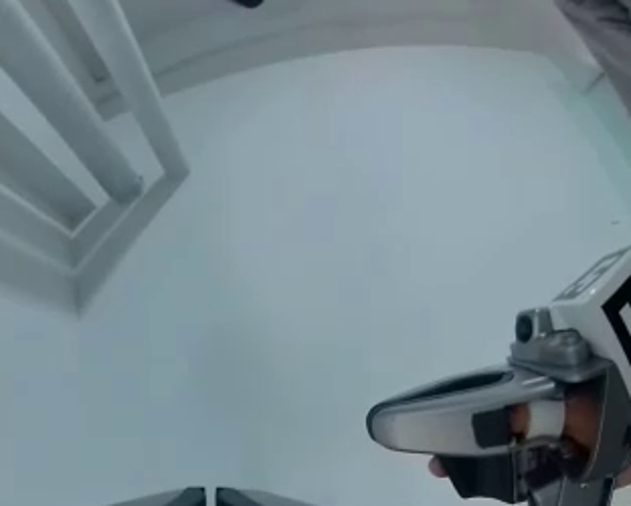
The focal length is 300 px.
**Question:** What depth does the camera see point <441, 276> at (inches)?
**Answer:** 37.2

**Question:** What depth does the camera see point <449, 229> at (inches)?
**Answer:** 39.5

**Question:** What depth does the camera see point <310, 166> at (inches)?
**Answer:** 41.5

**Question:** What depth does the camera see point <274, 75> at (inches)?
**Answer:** 48.5

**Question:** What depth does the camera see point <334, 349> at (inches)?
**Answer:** 33.2

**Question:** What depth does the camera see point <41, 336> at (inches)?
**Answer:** 23.3

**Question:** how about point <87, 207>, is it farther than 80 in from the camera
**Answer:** No.

